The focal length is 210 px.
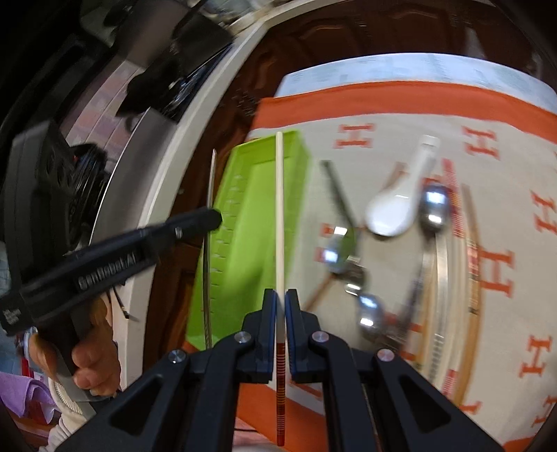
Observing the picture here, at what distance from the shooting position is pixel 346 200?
0.763 feet

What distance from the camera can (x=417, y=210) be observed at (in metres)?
0.182

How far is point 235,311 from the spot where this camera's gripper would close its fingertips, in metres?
0.170

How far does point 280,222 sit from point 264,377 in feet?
0.319

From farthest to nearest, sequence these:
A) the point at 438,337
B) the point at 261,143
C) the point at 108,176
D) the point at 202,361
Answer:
the point at 108,176
the point at 261,143
the point at 438,337
the point at 202,361

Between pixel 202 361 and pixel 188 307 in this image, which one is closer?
pixel 202 361

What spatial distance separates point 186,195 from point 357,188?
329mm

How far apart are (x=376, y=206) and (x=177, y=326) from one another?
1.443 ft

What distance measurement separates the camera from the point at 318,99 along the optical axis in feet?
0.994

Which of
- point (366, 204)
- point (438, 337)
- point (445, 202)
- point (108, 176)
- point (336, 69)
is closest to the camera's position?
point (438, 337)

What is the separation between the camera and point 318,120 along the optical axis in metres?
0.291

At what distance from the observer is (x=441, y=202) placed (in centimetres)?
16.3

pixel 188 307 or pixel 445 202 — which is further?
pixel 188 307

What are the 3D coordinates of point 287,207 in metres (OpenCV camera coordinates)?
(0.009, -0.036, 0.233)

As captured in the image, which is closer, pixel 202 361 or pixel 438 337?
pixel 202 361

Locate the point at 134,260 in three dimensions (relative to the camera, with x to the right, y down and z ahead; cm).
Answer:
(-6.0, 0.9, 7.4)

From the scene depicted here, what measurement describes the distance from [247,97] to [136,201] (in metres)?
0.404

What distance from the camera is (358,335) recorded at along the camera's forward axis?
0.184m

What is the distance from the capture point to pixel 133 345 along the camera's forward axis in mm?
298

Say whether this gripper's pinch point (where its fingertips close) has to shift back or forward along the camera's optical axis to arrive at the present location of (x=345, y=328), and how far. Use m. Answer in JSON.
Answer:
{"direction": "forward", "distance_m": 0.064}

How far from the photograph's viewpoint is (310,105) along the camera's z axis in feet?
1.013

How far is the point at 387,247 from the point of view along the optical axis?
193 millimetres

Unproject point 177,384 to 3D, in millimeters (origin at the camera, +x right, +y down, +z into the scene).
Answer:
(-33, 48, 52)

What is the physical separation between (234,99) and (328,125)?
1.085 feet

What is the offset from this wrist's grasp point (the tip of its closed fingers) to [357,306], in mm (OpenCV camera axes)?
(76, 30, 65)

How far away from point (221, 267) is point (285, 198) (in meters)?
0.141

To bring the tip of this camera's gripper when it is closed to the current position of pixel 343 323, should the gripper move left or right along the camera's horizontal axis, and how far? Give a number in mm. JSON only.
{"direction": "right", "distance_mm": 64}
